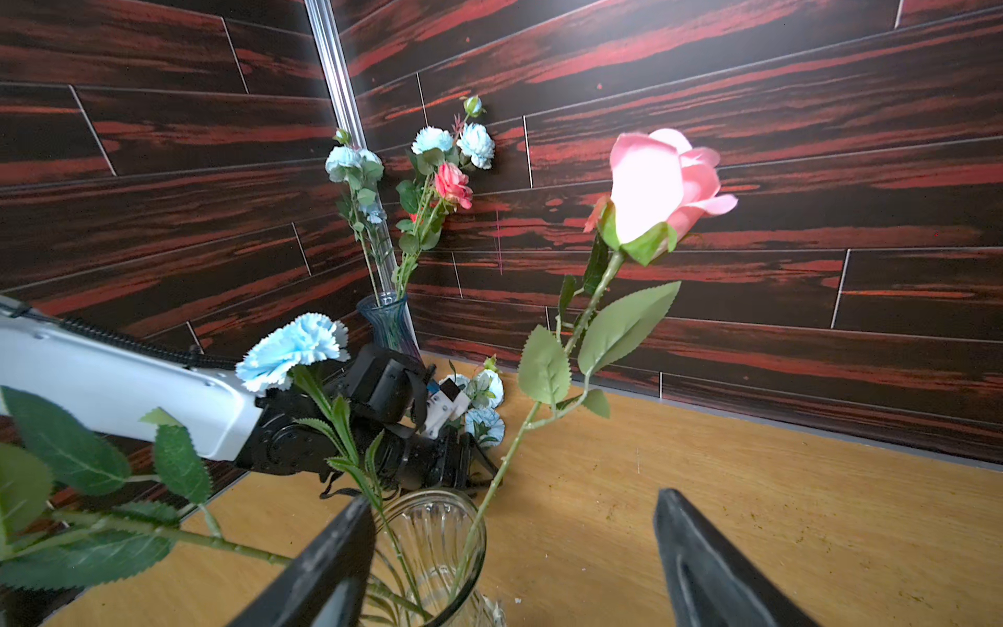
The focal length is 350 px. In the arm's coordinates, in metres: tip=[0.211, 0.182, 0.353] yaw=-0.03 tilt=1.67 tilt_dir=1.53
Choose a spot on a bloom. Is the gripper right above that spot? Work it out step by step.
Bloom: at (293, 344)
Spot straight below the gripper: below the image
Offset right in the image ≈ -0.146 m
Offset up in the image ≈ 0.140 m
Image right, in the arm's axes = (cos(yaw), sin(yaw)) = (cos(-0.03), sin(-0.03)) = (1.000, -0.030)
Image up, in the arm's axes = (-sin(yaw), cos(yaw)) = (0.030, 1.000)
Move = offset right * image right + offset up * image up = -0.146 * (1.000, -0.030) + 0.140 * (0.030, 1.000) = (-0.142, 0.144) m
Target = tip + move = (0.211, 0.182) + (-0.142, 0.144) = (0.069, 0.326) m
Distance to move = sqrt((-0.142)^2 + 0.144^2) = 0.202 m
Lined up (within 0.02 m)? 0.202 >= 0.02, so no
